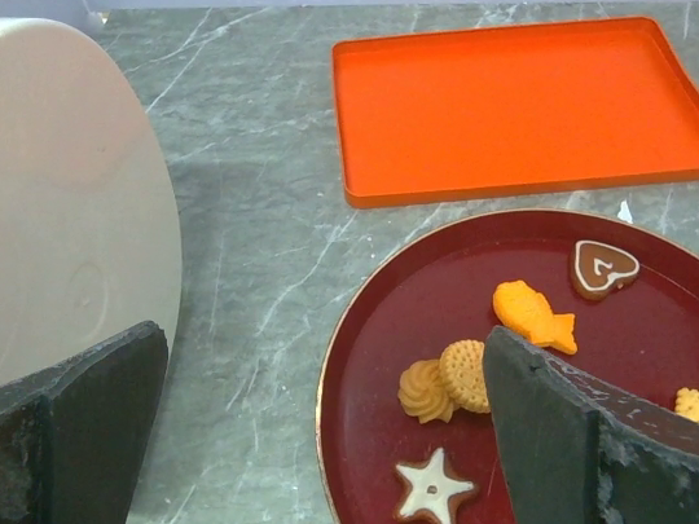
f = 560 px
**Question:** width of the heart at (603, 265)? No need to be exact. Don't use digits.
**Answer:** four centimetres

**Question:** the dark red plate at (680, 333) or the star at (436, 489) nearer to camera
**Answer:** the star

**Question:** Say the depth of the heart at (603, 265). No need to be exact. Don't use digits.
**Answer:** thirty-nine centimetres

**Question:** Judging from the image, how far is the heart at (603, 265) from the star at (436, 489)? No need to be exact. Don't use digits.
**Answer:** twenty centimetres

